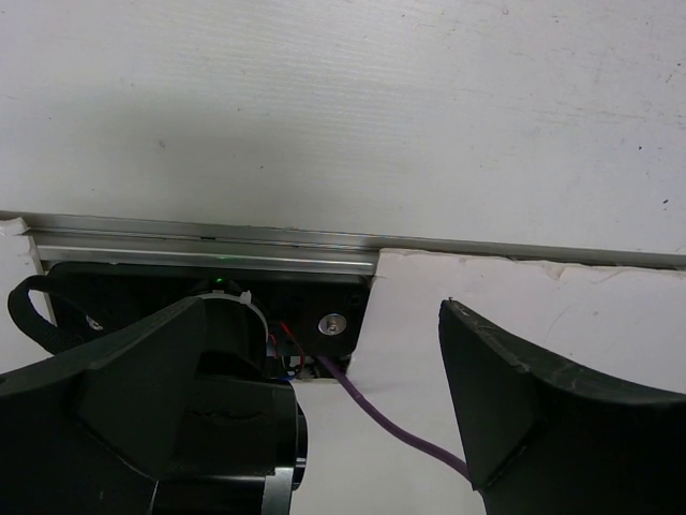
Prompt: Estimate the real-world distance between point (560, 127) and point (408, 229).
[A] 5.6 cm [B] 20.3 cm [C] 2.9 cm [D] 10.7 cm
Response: [D]

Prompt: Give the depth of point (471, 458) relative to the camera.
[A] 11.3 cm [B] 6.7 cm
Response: [A]

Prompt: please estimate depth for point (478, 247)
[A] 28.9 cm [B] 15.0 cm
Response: [A]

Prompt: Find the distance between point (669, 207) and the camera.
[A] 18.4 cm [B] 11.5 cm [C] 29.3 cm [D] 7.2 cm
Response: [C]

